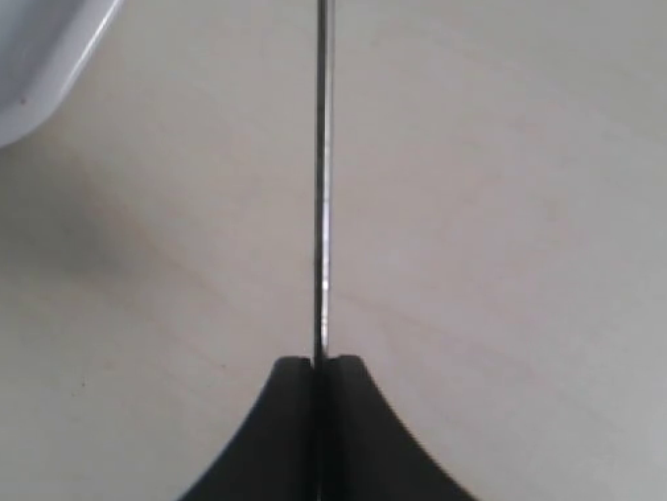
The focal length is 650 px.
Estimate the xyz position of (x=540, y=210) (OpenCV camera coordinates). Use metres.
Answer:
(0.051, -0.010, 0.162)

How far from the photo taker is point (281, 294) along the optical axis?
0.16 m

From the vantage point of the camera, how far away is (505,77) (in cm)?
15.7

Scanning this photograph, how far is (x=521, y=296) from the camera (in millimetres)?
164

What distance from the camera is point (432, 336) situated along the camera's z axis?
6.44 inches

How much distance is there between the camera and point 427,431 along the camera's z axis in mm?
166

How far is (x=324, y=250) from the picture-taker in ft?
0.52

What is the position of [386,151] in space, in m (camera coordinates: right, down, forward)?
(0.013, -0.024, 0.157)

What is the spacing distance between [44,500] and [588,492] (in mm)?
135

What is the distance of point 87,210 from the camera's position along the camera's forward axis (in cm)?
15.3

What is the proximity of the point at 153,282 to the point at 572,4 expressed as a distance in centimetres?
12.0

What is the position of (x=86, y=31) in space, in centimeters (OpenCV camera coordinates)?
(-5.4, -4.8, 14.1)

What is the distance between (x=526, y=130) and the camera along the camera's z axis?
159 millimetres

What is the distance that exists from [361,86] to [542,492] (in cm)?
11.1

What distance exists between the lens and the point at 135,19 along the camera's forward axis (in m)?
0.15

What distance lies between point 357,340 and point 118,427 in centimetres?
6.2

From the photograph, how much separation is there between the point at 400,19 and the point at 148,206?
0.07 meters

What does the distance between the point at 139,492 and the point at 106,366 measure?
32 millimetres
